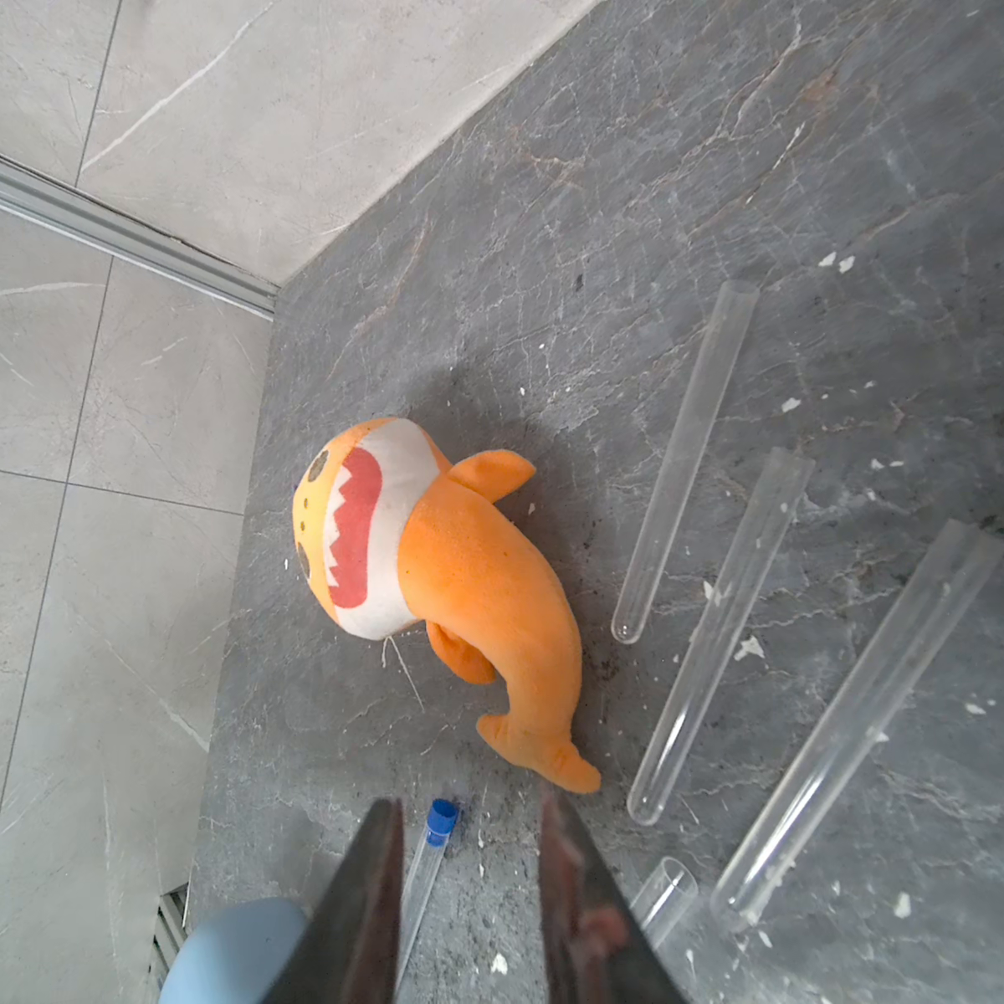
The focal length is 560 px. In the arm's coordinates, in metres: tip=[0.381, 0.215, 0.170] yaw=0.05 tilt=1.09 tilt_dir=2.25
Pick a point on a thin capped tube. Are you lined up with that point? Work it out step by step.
Thin capped tube: at (421, 878)
Going straight down, the gripper lands at: (815, 770)
Offset right in the image ≈ -0.232 m
Offset up in the image ≈ -0.072 m
Image right, in the arm's axes = (cos(yaw), sin(yaw)) = (cos(0.05), sin(0.05)) = (0.999, 0.050)
Image up, in the arm's axes = (-sin(yaw), cos(yaw)) = (-0.050, 0.999)
Move = offset right * image right + offset up * image up = -0.232 * (0.999, 0.050) + (-0.072) * (-0.050, 0.999) = (-0.228, -0.084) m
Target = tip + move = (0.381, 0.215) + (-0.228, -0.084) = (0.153, 0.131) m
Length of the move = sqrt((-0.228)^2 + (-0.084)^2) = 0.243 m
Lined up (within 0.02 m)? 0.243 >= 0.02, so no
